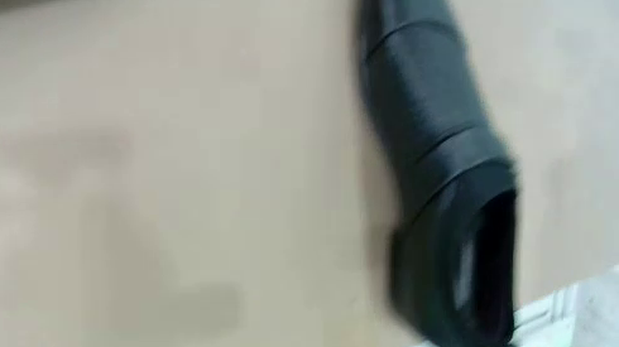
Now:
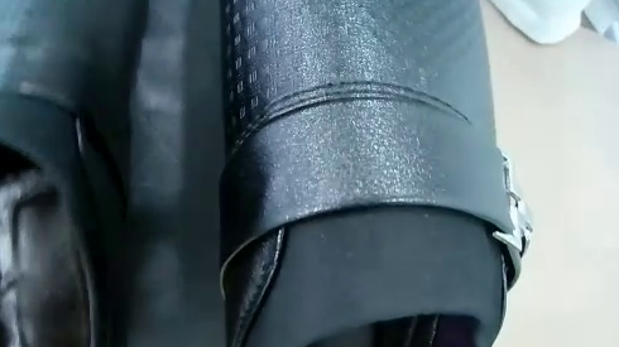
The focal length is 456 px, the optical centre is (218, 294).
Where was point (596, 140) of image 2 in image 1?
out of view
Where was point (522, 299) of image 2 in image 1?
out of view
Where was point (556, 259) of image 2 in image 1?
out of view
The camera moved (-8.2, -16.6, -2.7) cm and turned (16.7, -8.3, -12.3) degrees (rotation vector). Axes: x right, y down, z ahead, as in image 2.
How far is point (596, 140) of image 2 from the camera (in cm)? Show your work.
Match in image 1: out of view, so can't triangulate
Estimated depth ≈ 29.3 cm
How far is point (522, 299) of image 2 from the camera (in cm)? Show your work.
Match in image 1: out of view, so can't triangulate
Estimated depth ≈ 29.8 cm
